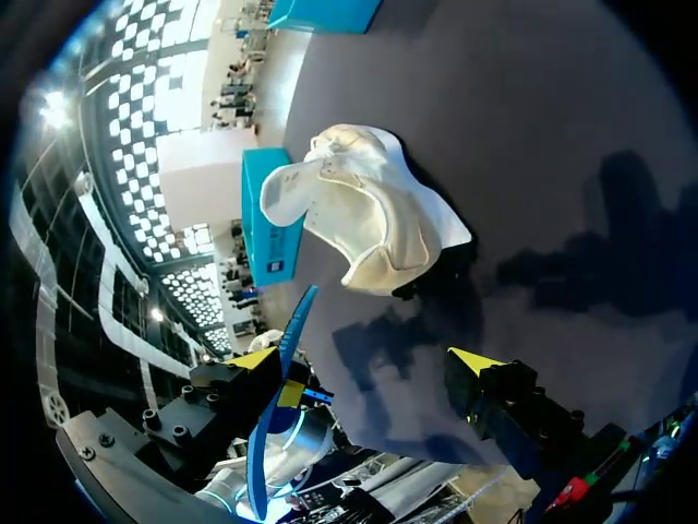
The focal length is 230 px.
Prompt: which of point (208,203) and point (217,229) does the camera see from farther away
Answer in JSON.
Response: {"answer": "point (217,229)"}

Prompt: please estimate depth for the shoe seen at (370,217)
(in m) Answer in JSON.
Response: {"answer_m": 0.27}

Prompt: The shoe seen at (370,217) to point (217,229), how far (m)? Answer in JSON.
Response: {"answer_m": 7.51}

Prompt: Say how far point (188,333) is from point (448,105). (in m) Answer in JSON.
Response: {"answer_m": 9.06}

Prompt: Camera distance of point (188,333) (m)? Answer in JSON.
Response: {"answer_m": 6.15}

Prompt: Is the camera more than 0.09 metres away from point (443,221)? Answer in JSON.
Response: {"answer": true}

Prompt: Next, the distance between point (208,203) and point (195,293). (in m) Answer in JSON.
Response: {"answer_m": 3.47}

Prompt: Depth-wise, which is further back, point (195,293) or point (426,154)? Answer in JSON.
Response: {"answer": "point (195,293)"}

